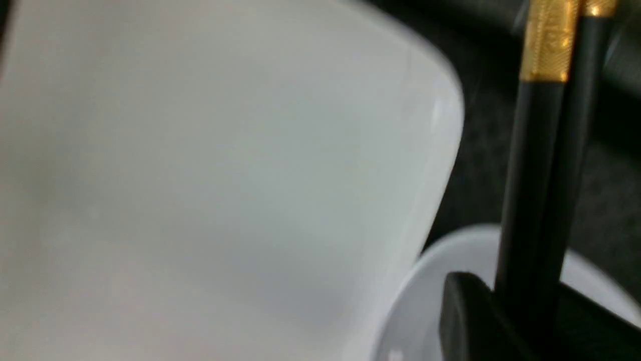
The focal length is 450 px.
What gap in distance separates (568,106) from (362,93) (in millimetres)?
148

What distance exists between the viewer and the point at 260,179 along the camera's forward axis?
0.820 ft

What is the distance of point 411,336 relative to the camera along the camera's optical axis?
0.245 metres

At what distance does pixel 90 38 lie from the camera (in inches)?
9.49

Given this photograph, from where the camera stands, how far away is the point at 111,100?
0.248 m

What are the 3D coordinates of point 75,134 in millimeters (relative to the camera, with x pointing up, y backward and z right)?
(30, -251, -140)

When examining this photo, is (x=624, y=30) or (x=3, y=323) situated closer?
(x=624, y=30)

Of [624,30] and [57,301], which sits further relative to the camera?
[57,301]

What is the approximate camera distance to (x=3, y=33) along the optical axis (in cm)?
23.9

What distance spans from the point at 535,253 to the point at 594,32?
0.042 m

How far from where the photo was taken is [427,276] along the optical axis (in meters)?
0.224

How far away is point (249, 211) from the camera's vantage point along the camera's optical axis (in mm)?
253

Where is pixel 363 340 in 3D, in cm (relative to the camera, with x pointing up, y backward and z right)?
(-8.0, -24.0, 1.8)

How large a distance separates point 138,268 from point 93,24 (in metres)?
0.134

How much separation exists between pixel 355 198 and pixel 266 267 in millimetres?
65

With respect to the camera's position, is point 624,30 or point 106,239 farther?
point 106,239

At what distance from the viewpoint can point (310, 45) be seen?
0.224 meters

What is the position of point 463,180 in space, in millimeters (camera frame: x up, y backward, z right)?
(4, -228, 67)

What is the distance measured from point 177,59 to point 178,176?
0.207ft

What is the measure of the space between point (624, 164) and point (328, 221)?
15.1 cm

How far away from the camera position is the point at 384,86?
220mm
